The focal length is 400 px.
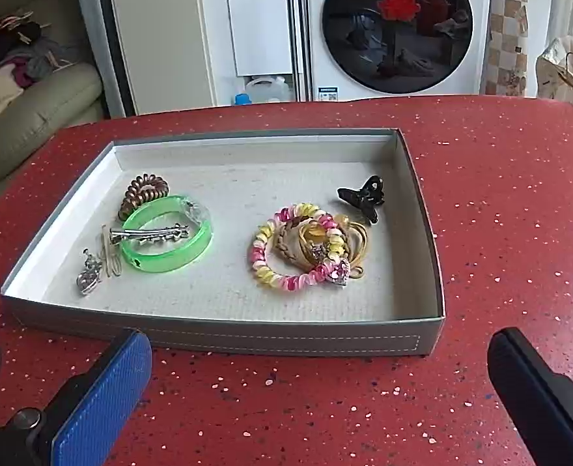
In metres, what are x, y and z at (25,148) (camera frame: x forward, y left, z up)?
(0.821, 0.649, 0.198)

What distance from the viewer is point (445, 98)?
47.5 centimetres

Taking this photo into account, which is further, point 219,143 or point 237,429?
point 219,143

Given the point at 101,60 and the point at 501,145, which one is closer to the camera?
the point at 501,145

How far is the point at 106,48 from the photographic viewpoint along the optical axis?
99.7 centimetres

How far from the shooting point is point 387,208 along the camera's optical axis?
312 millimetres

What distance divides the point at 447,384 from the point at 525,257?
0.13 metres

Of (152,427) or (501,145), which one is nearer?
(152,427)

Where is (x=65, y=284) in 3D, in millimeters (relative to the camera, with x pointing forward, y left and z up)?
(280, 175, -41)

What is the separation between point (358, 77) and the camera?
1261 millimetres

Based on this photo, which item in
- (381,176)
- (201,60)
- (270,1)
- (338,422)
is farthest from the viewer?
(270,1)

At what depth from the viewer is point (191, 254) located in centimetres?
28.2

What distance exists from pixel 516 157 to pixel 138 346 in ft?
1.29

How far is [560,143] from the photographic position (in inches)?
14.76

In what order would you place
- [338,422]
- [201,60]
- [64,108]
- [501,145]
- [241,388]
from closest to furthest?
[338,422], [241,388], [501,145], [64,108], [201,60]

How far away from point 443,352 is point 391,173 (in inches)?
7.15

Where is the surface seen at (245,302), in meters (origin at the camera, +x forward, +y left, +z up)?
(0.254, 0.026, -0.045)

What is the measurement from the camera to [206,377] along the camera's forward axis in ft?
0.72

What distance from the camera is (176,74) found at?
103.8 centimetres

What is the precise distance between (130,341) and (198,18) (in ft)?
3.37

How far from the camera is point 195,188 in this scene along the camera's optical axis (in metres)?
0.36

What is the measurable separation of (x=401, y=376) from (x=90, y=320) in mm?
186

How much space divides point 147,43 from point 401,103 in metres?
0.82
